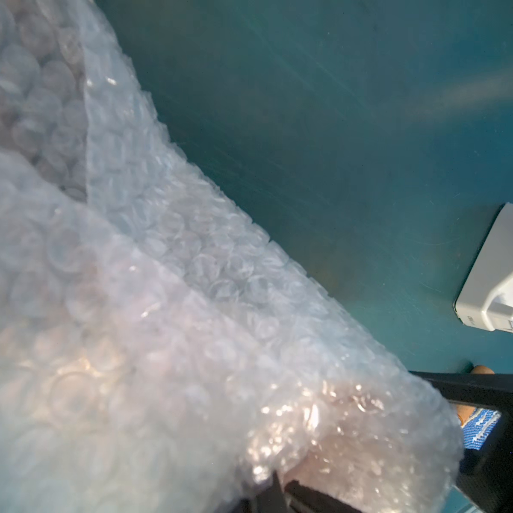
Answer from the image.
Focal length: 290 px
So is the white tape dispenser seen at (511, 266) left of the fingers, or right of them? right
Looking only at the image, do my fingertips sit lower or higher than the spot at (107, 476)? higher
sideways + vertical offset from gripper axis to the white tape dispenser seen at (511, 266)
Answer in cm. right 23.3 centimeters; down 2.9 centimeters
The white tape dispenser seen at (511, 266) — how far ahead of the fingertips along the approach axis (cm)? 16.5 centimeters
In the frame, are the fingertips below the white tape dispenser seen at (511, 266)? yes
